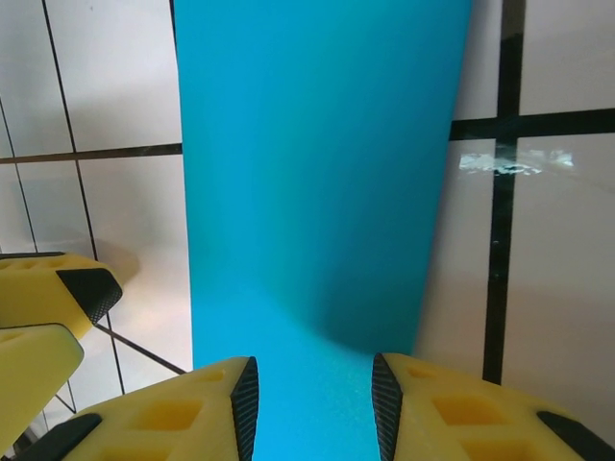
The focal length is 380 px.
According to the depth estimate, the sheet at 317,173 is 101 millimeters from the camera.
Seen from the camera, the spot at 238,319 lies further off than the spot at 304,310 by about 22 millimeters.
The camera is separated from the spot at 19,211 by 273 millimeters.
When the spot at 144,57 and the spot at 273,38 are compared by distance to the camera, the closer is the spot at 273,38.
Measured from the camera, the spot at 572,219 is 69 millimeters away.
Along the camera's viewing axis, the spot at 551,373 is 77 millimeters out.
